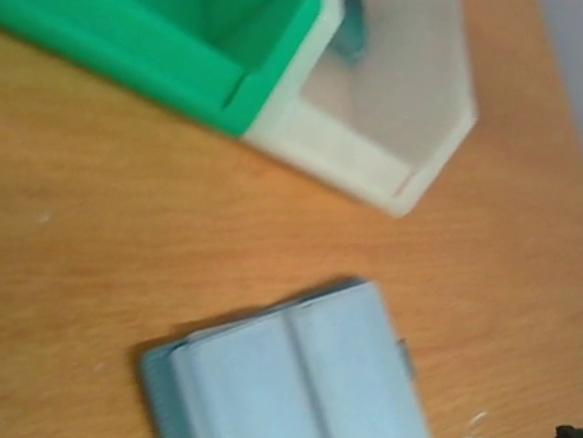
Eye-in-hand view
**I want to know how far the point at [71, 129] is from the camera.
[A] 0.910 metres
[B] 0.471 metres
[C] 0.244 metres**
[C]

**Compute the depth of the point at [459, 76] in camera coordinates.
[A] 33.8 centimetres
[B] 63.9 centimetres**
[A]

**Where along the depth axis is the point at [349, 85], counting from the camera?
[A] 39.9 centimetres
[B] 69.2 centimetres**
[A]

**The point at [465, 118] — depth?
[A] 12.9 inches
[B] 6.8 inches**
[A]

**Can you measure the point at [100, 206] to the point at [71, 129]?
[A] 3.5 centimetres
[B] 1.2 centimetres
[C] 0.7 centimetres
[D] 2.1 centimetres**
[A]

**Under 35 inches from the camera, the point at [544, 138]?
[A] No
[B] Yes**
[B]

